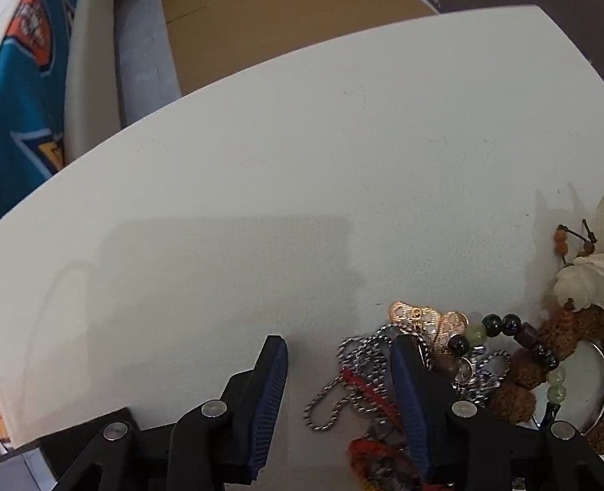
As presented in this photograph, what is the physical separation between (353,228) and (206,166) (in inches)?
2.80

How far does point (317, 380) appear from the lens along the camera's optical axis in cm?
12.3

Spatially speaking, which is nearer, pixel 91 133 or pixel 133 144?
pixel 133 144

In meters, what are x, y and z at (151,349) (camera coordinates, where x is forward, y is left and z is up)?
(0.130, 0.065, -0.043)

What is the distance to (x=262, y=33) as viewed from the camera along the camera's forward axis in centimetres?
72.4

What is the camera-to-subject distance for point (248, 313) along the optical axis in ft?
0.43

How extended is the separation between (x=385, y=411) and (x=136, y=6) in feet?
4.10

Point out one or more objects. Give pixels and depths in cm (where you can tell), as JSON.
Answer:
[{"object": "silver ball chain", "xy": [356, 370]}, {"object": "white table", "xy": [278, 182], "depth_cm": 14.2}]

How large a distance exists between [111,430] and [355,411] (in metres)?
0.09

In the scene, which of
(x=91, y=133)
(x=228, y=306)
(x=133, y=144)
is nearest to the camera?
(x=228, y=306)

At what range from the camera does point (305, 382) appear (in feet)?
0.40

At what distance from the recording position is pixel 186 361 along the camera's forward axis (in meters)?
0.13

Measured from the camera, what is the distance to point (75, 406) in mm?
125

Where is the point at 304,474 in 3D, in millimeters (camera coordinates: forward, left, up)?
(114, 1, -92)

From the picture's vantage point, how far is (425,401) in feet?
0.26

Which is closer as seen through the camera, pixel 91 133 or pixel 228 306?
pixel 228 306

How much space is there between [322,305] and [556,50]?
22.0 cm

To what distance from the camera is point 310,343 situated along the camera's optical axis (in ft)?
0.41
